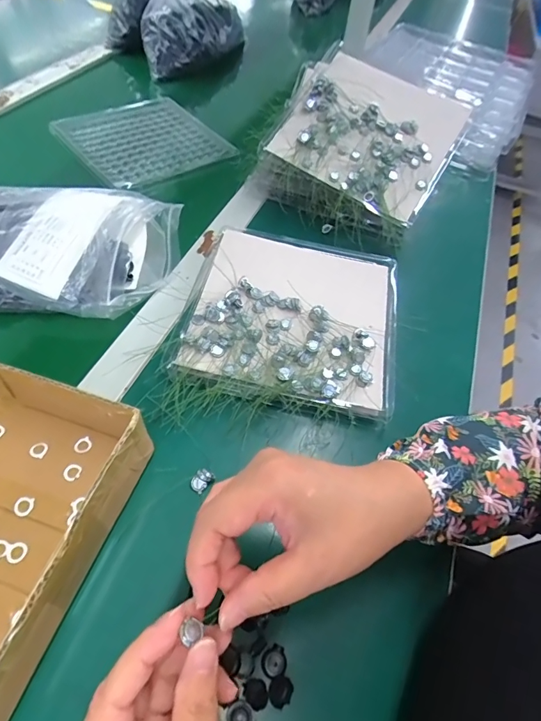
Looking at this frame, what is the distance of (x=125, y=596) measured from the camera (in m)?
0.29

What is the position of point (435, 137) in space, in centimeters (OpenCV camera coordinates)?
(25.1, -34.0, 62.7)

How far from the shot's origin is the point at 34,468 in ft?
1.04

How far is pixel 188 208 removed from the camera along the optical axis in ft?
1.90

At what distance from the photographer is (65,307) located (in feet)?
1.35

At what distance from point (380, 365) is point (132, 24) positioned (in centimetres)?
86.3

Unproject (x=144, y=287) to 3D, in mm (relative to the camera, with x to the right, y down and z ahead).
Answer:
(-138, -80, 450)

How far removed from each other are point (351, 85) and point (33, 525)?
0.60 metres

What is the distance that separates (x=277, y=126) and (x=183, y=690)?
57.7cm

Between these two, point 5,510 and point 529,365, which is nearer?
point 5,510

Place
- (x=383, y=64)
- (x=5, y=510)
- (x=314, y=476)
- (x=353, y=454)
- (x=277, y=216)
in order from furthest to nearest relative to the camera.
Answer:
(x=383, y=64)
(x=277, y=216)
(x=353, y=454)
(x=5, y=510)
(x=314, y=476)

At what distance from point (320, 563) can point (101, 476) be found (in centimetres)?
15.0

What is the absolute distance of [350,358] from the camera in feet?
1.29

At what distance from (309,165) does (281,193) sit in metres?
0.06

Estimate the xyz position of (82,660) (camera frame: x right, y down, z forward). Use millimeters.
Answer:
(-122, 194, 267)

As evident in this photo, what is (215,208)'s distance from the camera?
58.1cm

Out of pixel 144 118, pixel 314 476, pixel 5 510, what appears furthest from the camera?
pixel 144 118

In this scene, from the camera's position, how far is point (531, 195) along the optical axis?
2321mm

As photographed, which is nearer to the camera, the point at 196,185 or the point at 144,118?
the point at 196,185

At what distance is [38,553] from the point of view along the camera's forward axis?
286 millimetres

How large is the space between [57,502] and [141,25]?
34.55 inches

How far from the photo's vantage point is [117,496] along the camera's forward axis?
11.38 inches
